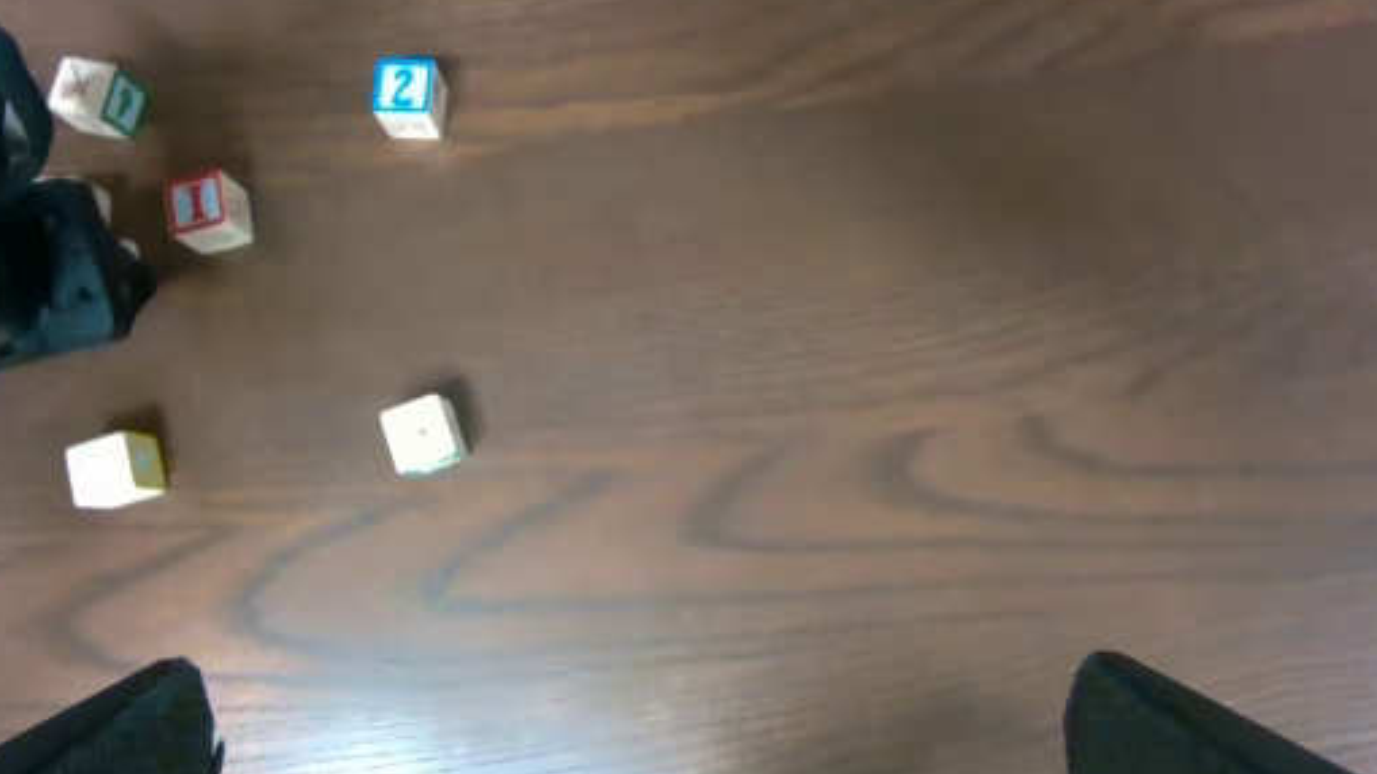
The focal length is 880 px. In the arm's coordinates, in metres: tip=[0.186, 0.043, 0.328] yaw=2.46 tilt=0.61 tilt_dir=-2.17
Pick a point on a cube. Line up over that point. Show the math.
Cube: pixel (209, 215)
Going straight down, the gripper lands at: (668, 601)
Offset right in the image ≈ -0.229 m
Offset up in the image ≈ 0.187 m
Image right, in the arm's axes = (cos(yaw), sin(yaw)) = (cos(2.46), sin(2.46)) = (-0.777, 0.630)
Image up, in the arm's axes = (-sin(yaw), cos(yaw)) = (-0.630, -0.777)
Move = offset right · image right + offset up · image up = -0.229 · (-0.777, 0.630) + 0.187 · (-0.630, -0.777) = (0.060, -0.290) m
Target = tip + move = (0.186, 0.043) + (0.060, -0.290) = (0.246, -0.247) m
Length of the move = √(0.060² + (-0.290)²) = 0.296 m
Lined up before moving (within 0.02 m)? 0.296 ≥ 0.02, so no
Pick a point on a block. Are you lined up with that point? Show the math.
Block: pixel (112, 461)
Going straight down, the gripper lands at: (668, 601)
Offset right in the image ≈ -0.269 m
Offset up in the image ≈ 0.064 m
Image right, in the arm's axes = (cos(yaw), sin(yaw)) = (cos(2.46), sin(2.46)) = (-0.777, 0.630)
Image up, in the arm's axes = (-sin(yaw), cos(yaw)) = (-0.630, -0.777)
Move = offset right · image right + offset up · image up = -0.269 · (-0.777, 0.630) + 0.064 · (-0.630, -0.777) = (0.169, -0.219) m
Target = tip + move = (0.186, 0.043) + (0.169, -0.219) = (0.355, -0.176) m
Length of the move = √(0.169² + (-0.219)²) = 0.277 m
Lined up (within 0.02 m)? 0.277 ≥ 0.02, so no
